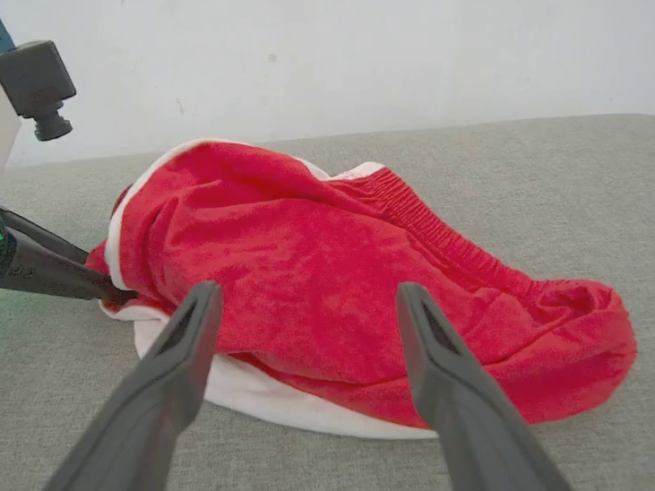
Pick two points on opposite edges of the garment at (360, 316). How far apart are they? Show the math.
Real size ≈ 13.6 cm
Edge pixels: (343, 434), (382, 166)
Size in pixels = sqrt((382 - 343)^2 + (434 - 166)^2) = 271 px
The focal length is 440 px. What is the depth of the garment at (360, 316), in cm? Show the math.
Depth = focal length * real size / size in pixels = 440 * 13.6 / 271 = 22.1 cm
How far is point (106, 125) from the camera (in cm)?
58.3
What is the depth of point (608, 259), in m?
0.26
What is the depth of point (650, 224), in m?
0.29
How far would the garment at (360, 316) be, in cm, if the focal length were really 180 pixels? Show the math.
Depth = focal length * real size / size in pixels = 180 * 13.6 / 271 = 9.0 cm
